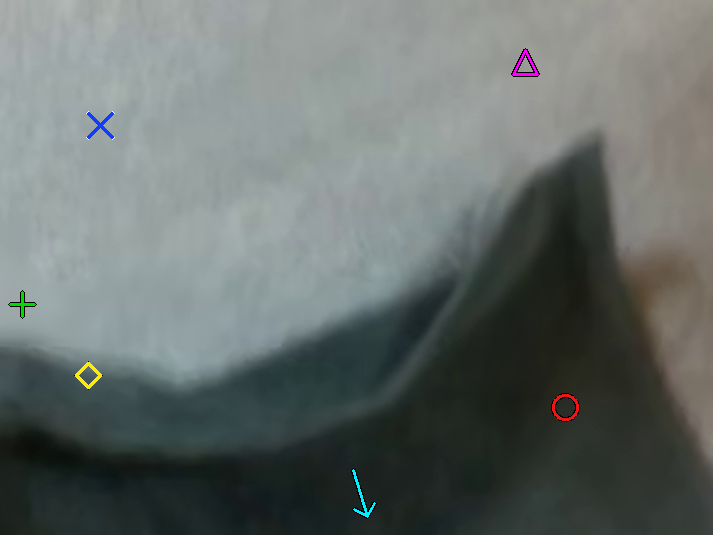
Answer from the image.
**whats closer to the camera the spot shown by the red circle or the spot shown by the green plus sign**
spot shown by the green plus sign

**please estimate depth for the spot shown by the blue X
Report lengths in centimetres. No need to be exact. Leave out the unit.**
36

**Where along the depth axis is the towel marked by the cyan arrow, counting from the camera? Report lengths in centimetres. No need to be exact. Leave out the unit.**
34

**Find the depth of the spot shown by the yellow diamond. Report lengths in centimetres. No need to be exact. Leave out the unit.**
33

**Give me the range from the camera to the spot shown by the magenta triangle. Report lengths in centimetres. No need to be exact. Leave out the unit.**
43

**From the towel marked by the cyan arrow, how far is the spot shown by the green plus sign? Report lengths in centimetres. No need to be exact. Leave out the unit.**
11

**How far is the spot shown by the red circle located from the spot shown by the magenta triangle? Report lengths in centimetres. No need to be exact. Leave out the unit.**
12

